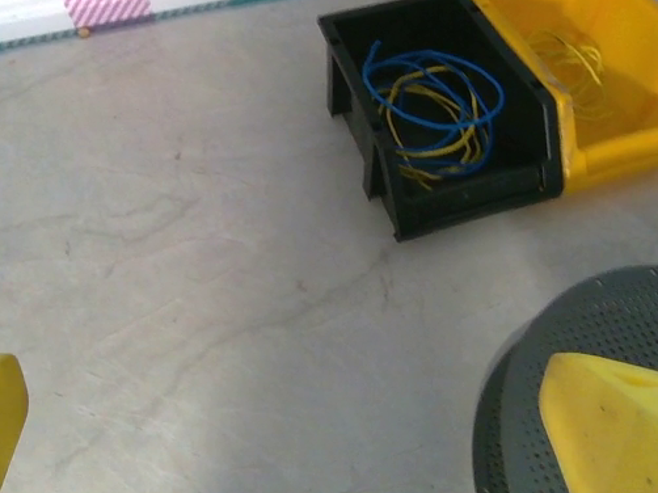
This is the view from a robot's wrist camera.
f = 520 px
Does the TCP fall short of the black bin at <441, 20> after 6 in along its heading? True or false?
true
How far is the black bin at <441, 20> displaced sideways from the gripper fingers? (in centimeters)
right: 13.2 cm
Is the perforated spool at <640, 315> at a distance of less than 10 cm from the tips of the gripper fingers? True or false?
false
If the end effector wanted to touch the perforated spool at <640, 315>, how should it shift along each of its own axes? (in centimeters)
right: 18.3 cm / down: 9.9 cm / forward: 13.6 cm
